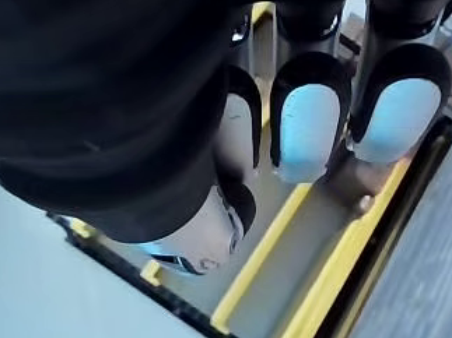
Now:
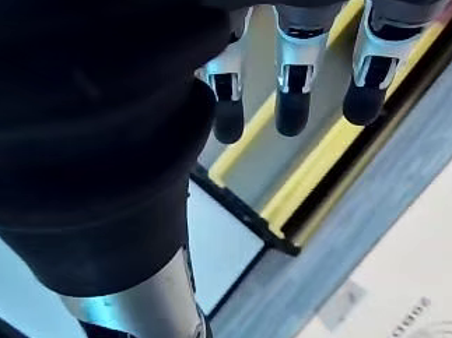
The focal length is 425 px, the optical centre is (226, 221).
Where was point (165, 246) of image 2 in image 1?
on the gripper
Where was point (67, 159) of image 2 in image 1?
on the gripper
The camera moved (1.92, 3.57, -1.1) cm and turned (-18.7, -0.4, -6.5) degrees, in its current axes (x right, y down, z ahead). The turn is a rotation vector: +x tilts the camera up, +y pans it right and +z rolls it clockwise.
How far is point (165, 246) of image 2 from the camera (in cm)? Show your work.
In image 1: it moves with the camera, so can't triangulate
Depth ≈ 9.8 cm
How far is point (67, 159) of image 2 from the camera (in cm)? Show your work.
In image 1: it moves with the camera, so can't triangulate
Depth ≈ 6.8 cm
